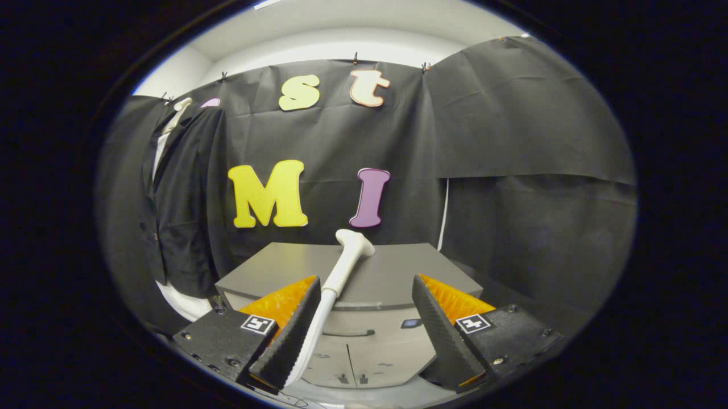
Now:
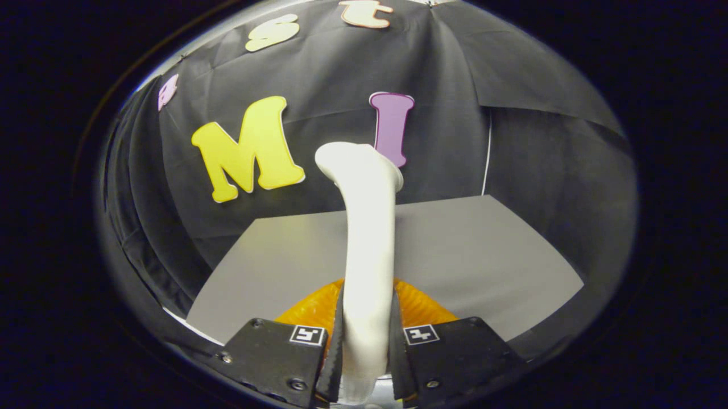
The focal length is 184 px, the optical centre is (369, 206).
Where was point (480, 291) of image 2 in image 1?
[393, 282]
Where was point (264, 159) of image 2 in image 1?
[281, 205]
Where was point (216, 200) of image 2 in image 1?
[236, 224]
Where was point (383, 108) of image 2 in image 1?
[366, 181]
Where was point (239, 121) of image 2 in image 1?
[268, 172]
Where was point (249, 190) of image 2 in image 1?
[265, 223]
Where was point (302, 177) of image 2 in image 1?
[305, 223]
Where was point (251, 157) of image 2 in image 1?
[272, 200]
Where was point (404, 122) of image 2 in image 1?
[380, 193]
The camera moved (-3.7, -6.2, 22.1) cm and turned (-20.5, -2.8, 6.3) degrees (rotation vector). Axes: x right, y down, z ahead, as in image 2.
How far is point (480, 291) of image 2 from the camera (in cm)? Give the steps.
Same point in image 1: (393, 282)
Lens distortion: too large to triangulate
Depth by eye ≈ 14.3 cm
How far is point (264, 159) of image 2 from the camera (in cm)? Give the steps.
Same point in image 1: (281, 205)
Lens distortion: too large to triangulate
Depth by eye ≈ 44.9 cm
